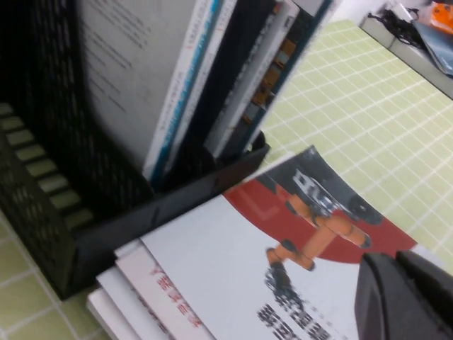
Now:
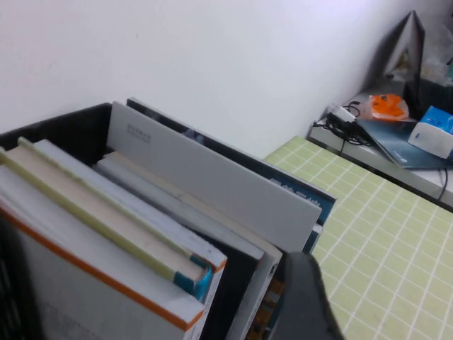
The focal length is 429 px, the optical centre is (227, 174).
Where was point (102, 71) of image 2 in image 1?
out of view
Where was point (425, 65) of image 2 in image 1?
out of view
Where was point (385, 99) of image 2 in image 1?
[448, 9]
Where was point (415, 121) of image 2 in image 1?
out of view
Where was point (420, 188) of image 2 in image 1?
out of view
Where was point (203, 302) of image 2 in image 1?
[220, 4]
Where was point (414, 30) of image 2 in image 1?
out of view
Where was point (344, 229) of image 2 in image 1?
[369, 104]
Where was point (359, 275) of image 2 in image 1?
[371, 139]
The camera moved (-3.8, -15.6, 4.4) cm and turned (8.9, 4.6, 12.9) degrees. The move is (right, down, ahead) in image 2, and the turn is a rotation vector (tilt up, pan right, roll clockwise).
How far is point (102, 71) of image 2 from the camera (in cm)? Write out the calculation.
In image 1: out of view, so can't triangulate
Depth by eye ≈ 41.6 cm
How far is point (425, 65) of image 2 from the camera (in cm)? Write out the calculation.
In image 1: out of view, so can't triangulate
Depth by eye ≈ 132.9 cm
